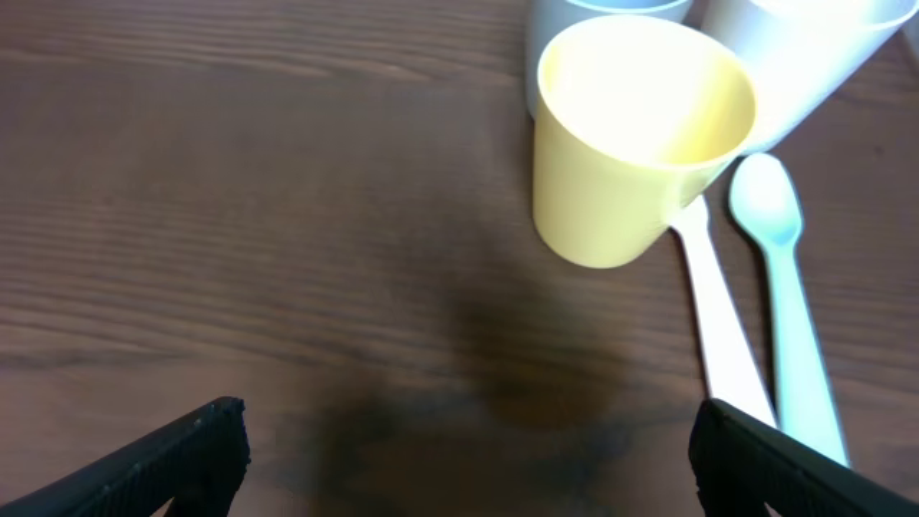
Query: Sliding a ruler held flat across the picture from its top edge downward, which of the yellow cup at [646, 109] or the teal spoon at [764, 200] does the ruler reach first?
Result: the yellow cup
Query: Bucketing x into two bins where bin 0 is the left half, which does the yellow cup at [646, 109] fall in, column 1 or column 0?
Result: column 1
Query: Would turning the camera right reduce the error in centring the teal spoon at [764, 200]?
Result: yes
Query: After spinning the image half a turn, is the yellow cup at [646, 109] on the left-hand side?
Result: yes
